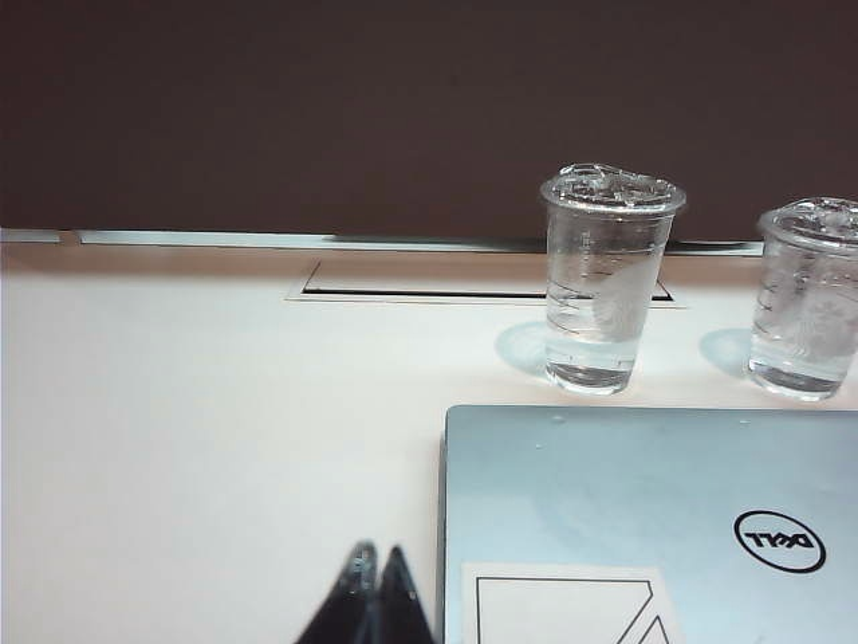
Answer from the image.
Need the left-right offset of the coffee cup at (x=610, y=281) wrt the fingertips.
right: 12.0cm

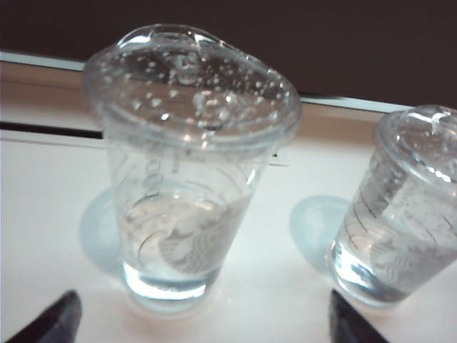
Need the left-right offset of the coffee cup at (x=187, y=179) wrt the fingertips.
left: 1.1cm

